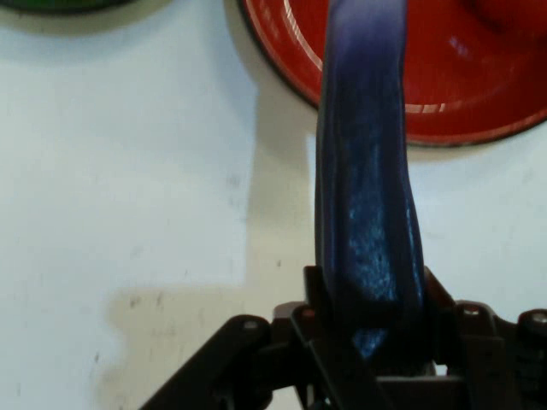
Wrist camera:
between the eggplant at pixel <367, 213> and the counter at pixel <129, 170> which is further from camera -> the counter
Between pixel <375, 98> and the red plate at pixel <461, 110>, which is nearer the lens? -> pixel <375, 98>
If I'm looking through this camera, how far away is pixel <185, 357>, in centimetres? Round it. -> 33 cm
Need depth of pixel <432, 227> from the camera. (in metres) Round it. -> 0.34 m
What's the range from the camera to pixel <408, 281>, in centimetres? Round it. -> 15 cm
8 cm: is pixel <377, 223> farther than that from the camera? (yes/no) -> yes
